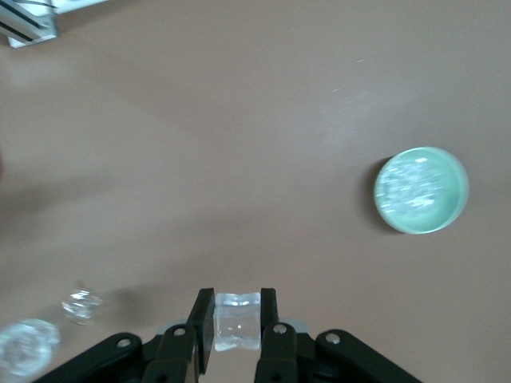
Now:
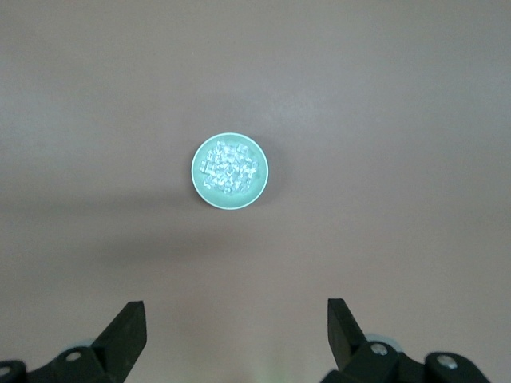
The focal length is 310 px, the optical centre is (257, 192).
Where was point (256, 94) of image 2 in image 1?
[423, 102]
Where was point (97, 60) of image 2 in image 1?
[250, 103]
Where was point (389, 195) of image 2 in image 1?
out of view
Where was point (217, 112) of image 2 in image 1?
[383, 130]
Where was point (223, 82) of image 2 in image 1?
[384, 97]
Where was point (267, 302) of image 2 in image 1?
[473, 333]
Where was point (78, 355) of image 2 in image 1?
on the gripper
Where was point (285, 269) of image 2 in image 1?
[489, 291]
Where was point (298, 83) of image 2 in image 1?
[468, 80]
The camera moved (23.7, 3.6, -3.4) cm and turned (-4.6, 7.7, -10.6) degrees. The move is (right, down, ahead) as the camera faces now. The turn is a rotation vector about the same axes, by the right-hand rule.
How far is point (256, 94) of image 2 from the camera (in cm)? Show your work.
Same point in image 1: (423, 102)
Lens distortion: small
With the camera's turn undone = (423, 102) rotated by (4.6, -7.7, 10.6) degrees = (391, 108)
Disparity in x = 391 - 256 = 135 px
Pixels from centre = 391 - 257 = 134 px
Depth = (focal length · move right - pixels from centre · move ahead) / disparity = (310 · 23.7 - 134 · (-3.4)) / 135 = (7347 - (-455.6)) / 135 = 7802.6 / 135 = 57.8 cm
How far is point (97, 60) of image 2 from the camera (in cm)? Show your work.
Same point in image 1: (250, 103)
Lens distortion: small
With the camera's turn undone = (250, 103) rotated by (4.6, -7.7, 10.6) degrees = (227, 71)
Disparity in x = 227 - 97 = 130 px
Pixels from centre = 227 - 257 = -30 px
Depth = (focal length · move right - pixels from centre · move ahead) / disparity = (310 · 23.7 - (-30) · (-3.4)) / 130 = (7347 - 102) / 130 = 7245 / 130 = 55.7 cm
